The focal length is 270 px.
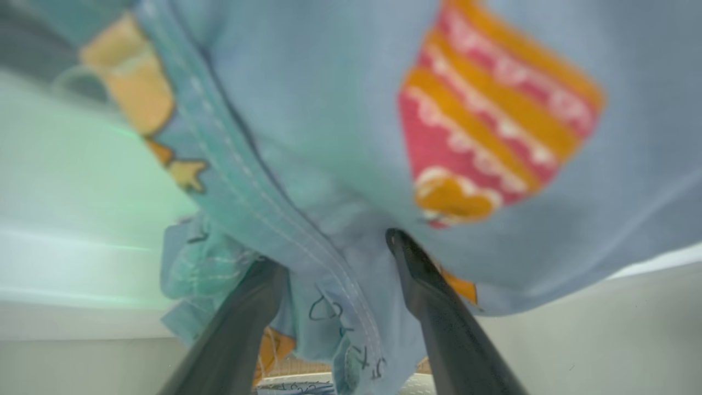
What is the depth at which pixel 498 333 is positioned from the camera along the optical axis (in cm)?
36.3
